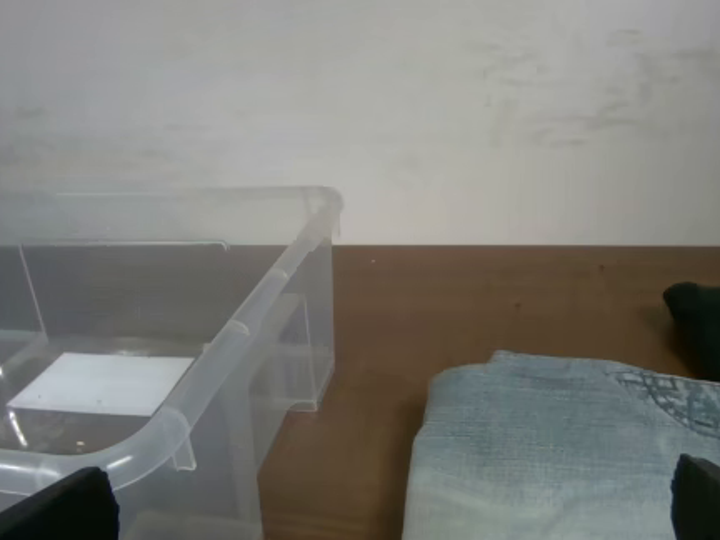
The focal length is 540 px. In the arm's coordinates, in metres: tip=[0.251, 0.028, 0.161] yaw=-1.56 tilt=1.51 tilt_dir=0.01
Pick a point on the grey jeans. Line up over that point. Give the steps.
Grey jeans: at (552, 440)
Spot straight below the gripper: below the image
Gap right in the image ≈ 0.082 m
Gap up in the image ≈ 0.138 m
Image right, in the arm's axes = (cos(yaw), sin(yaw)) = (cos(-1.56), sin(-1.56)) = (0.011, -1.000)
Image up, in the arm's axes = (-sin(yaw), cos(yaw)) = (1.000, 0.011)
Move = gap right × image right + gap up × image up = 0.082 × (0.011, -1.000) + 0.138 × (1.000, 0.011) = (0.139, -0.080) m
New position = tip + move = (0.251, 0.028) + (0.139, -0.080) = (0.390, -0.052) m
Distance to move = √(0.139² + (-0.080)²) = 0.160 m
Lined up already (within 0.02 m)? 0.160 ≥ 0.02, so no
